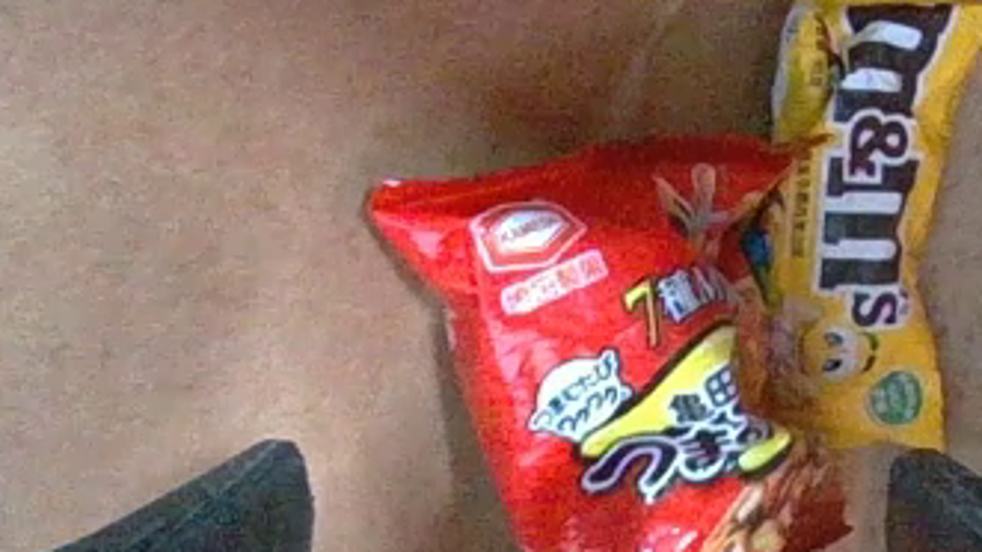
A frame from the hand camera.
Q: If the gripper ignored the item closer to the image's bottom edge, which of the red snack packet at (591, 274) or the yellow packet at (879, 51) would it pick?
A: the yellow packet
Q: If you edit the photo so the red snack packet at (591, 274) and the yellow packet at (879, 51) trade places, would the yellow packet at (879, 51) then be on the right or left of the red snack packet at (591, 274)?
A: left
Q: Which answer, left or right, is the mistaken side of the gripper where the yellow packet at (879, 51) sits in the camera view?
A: left
